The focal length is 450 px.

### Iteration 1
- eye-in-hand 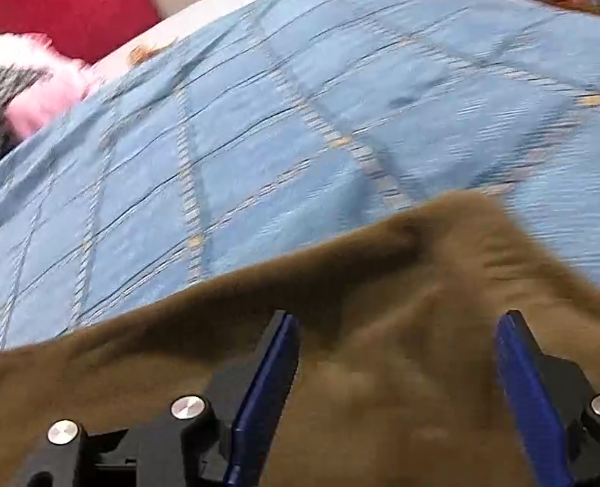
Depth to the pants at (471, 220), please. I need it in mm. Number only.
188
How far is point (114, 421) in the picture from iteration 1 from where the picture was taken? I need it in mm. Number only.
207
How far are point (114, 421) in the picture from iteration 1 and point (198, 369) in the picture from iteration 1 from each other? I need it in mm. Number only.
59

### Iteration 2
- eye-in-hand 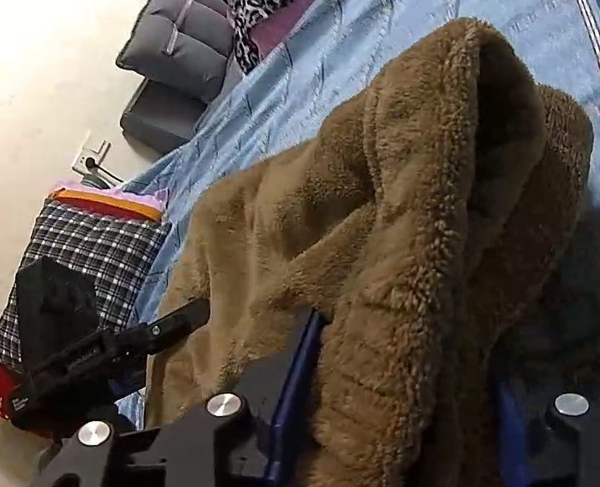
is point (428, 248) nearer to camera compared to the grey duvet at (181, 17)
yes
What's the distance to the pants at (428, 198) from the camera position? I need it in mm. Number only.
97

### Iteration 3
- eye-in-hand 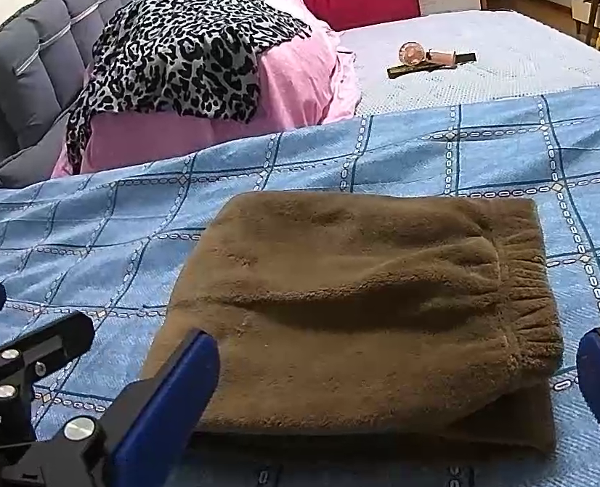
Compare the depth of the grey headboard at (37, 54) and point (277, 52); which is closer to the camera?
point (277, 52)
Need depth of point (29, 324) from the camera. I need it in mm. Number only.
508
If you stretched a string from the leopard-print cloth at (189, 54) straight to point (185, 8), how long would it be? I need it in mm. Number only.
303
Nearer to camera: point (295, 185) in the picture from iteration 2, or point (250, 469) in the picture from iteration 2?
point (250, 469) in the picture from iteration 2
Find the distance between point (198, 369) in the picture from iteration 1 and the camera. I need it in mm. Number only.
208
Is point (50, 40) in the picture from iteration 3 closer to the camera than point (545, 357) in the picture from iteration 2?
no
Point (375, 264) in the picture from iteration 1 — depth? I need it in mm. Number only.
198
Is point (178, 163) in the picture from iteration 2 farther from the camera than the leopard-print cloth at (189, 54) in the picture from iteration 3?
yes
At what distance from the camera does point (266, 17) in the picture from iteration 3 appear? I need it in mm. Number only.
1178
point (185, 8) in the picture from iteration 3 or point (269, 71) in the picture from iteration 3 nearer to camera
point (269, 71) in the picture from iteration 3
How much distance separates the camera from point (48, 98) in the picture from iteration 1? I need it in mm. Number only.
1208
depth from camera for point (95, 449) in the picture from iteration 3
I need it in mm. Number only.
78
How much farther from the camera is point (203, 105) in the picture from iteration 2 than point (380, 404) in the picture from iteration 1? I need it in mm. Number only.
1498
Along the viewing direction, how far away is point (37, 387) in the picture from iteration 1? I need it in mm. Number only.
241
